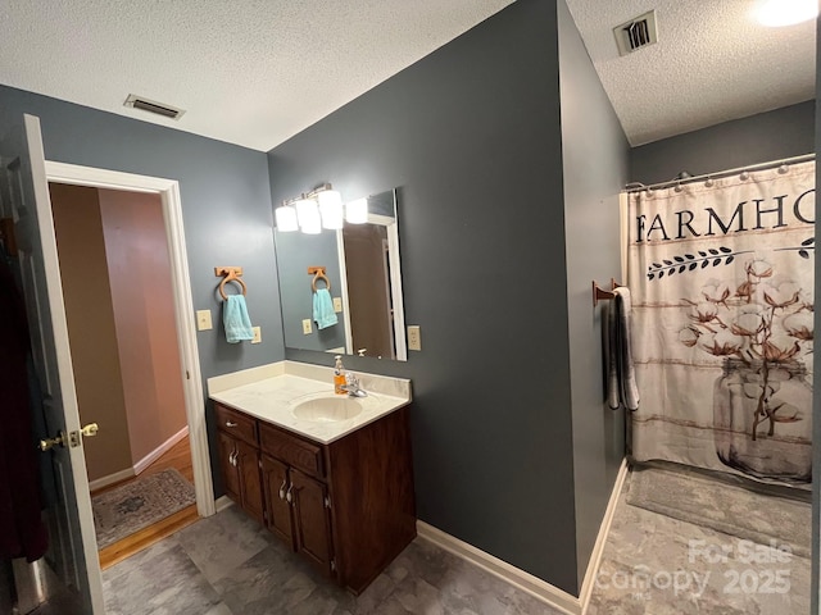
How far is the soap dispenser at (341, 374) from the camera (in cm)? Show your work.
Edge pixels: (338, 354), (341, 394)
Physical size ≈ 23.0 cm
Size in the image = √((341 − 338)² + (394 − 354)²) = 40 px
Focal length ≈ 340 px
Depth = focal length × physical size ÷ size in the image = 340 × 23.0 ÷ 40 = 195.5 cm
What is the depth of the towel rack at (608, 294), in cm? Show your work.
Edge pixels: (591, 287), (621, 287)
Physical size ≈ 14.0 cm
Size in the image = 621 − 591 = 30 px
Depth = focal length × physical size ÷ size in the image = 340 × 14.0 ÷ 30 = 158.7 cm
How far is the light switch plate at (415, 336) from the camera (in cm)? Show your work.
Edge pixels: (413, 325), (414, 351)
Physical size ≈ 13.4 cm
Size in the image = √((414 − 413)² + (351 − 325)²) = 26 px
Depth = focal length × physical size ÷ size in the image = 340 × 13.4 ÷ 26 = 175.2 cm
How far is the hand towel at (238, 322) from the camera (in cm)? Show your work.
Edge pixels: (232, 294), (240, 342)
Physical size ≈ 31.3 cm
Size in the image = √((240 − 232)² + (342 − 294)²) = 49 px
Depth = focal length × physical size ÷ size in the image = 340 × 31.3 ÷ 49 = 217.2 cm
